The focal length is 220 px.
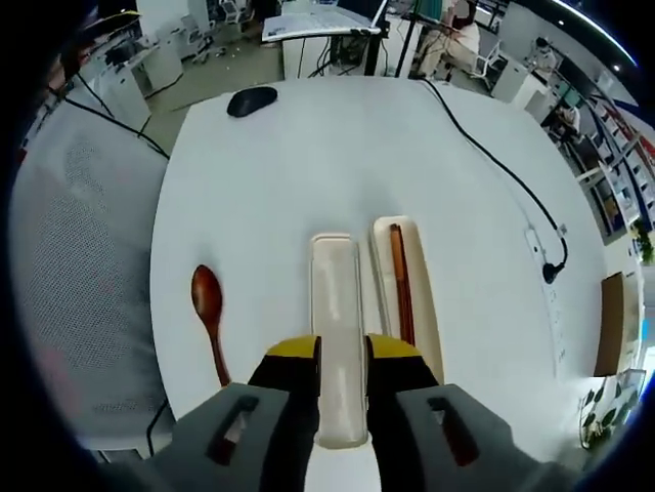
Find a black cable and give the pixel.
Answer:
(501, 164)

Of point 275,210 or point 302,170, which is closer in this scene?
point 275,210

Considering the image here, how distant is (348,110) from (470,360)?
426mm

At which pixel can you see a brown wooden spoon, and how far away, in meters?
(208, 308), 0.189 meters

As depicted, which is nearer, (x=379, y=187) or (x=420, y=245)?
(x=420, y=245)

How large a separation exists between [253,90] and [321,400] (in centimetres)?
47.9

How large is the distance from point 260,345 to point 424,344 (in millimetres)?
168

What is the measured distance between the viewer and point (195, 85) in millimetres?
1710

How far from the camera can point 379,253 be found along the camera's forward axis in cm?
23.5

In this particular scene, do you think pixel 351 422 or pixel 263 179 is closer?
pixel 351 422

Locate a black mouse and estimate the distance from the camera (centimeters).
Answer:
(251, 99), 30.8 centimeters

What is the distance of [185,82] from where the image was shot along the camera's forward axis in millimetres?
1790

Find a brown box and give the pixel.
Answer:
(612, 323)

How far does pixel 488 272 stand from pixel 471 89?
3.19 meters

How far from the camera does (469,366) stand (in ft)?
0.63

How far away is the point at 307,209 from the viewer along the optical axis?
254mm

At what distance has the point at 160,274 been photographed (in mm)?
205

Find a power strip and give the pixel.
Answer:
[542, 251]

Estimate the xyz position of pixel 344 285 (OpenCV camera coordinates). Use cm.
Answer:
(0.5, 4.9, 22.1)

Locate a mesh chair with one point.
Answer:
(72, 256)

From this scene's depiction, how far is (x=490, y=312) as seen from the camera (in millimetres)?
218

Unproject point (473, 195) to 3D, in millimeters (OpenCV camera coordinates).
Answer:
(210, -68, 288)

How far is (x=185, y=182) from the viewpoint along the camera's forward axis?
0.851ft
